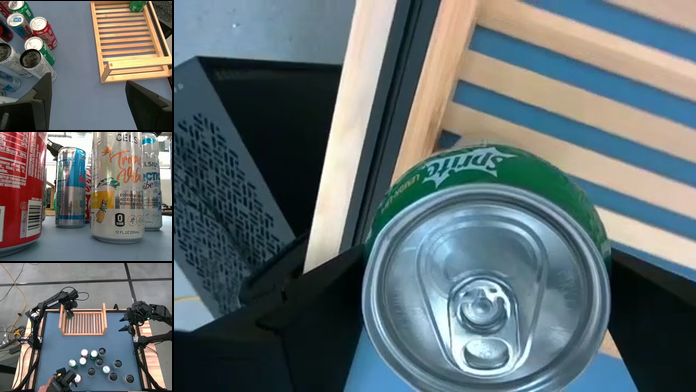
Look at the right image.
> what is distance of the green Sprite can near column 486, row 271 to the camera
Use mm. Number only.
77
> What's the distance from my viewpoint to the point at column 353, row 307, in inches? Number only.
3.5
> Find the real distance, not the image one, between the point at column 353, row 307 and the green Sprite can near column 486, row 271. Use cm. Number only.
3.5
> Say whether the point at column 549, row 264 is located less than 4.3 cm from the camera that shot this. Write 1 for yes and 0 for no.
0
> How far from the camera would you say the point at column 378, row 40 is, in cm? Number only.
16.7
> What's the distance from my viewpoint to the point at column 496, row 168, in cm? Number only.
7.8
